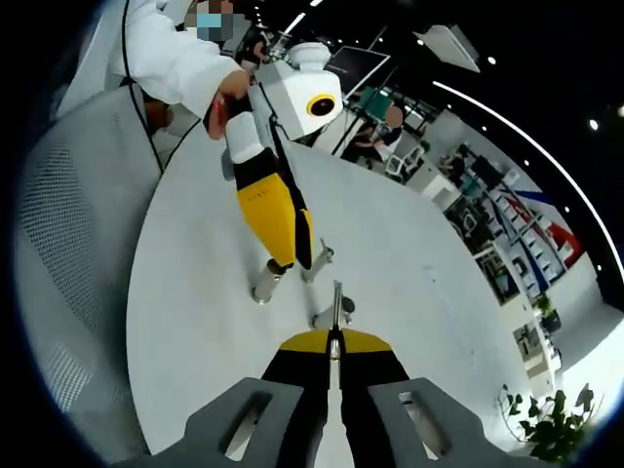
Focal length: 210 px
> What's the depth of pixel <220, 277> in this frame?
Relative to the camera, pixel <220, 277> sits at a depth of 212 mm.
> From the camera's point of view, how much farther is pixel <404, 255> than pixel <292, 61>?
The difference in camera distance, pixel <404, 255> minus pixel <292, 61>, is 327 mm.
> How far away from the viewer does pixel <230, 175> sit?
The camera is separated from pixel <230, 175> by 134 mm.
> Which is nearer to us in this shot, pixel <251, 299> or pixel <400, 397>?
The nearer to the camera, of pixel <251, 299> and pixel <400, 397>, is pixel <400, 397>.
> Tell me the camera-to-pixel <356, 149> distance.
The distance from the camera to pixel <356, 149> is 2280 mm.
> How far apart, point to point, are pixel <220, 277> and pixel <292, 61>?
The estimated distance from pixel <292, 61> to pixel <220, 277> is 233 mm.
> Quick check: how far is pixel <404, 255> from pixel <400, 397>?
Straight-line distance, pixel <404, 255> to pixel <400, 397>: 440 mm.
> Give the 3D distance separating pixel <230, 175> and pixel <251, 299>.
The actual distance between pixel <230, 175> and pixel <251, 299> is close to 142 mm.
